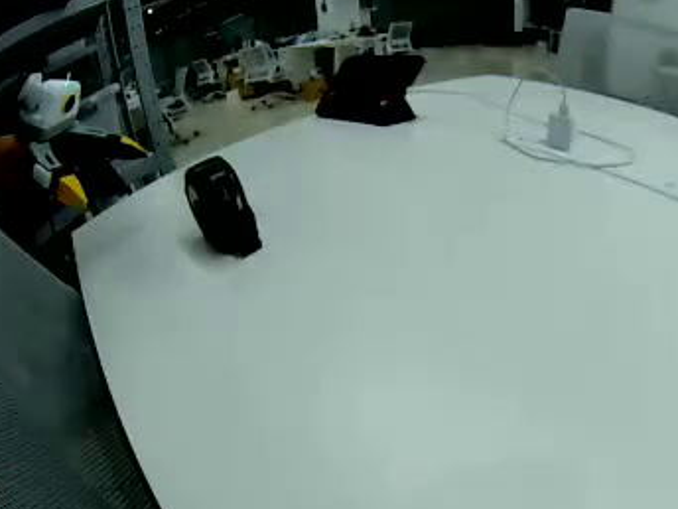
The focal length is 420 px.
**How long would a straight line from the point at [509, 174] to the point at [519, 26] be in cm? Digits only.**
569.2

**Seen from the camera, which is farther off, the point at [509, 174] or the point at [586, 500]?**
point at [509, 174]

**Which is more close to camera, the point at [405, 245] or the point at [611, 401]?**
point at [611, 401]

